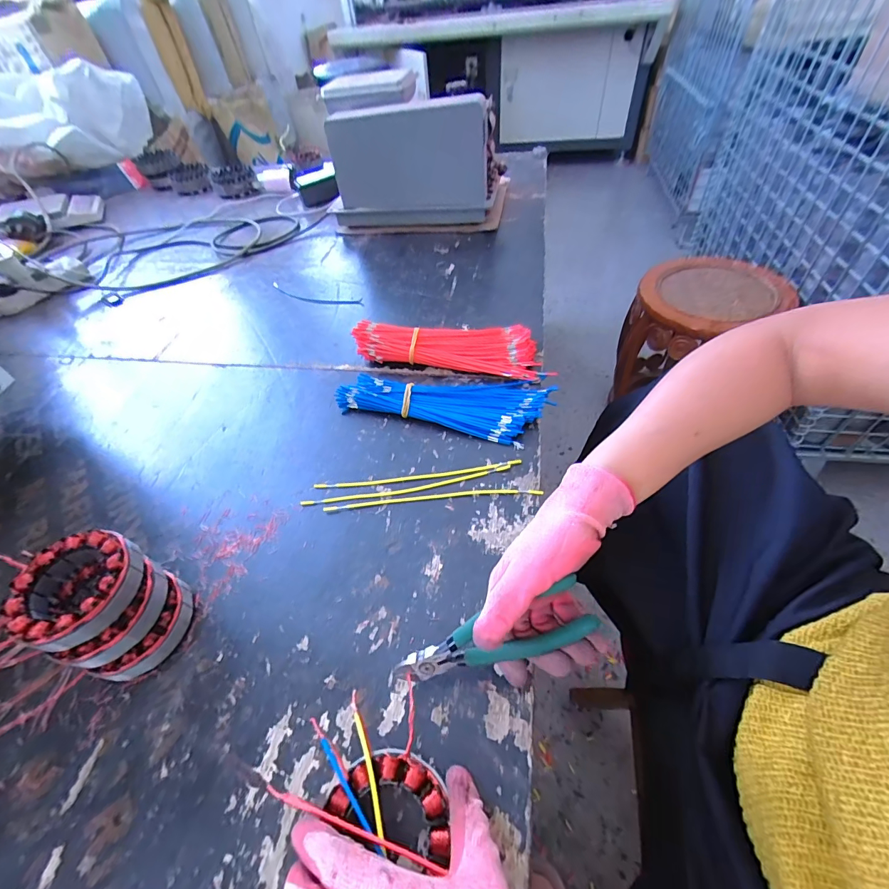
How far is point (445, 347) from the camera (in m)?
0.548
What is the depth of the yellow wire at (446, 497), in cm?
43.7
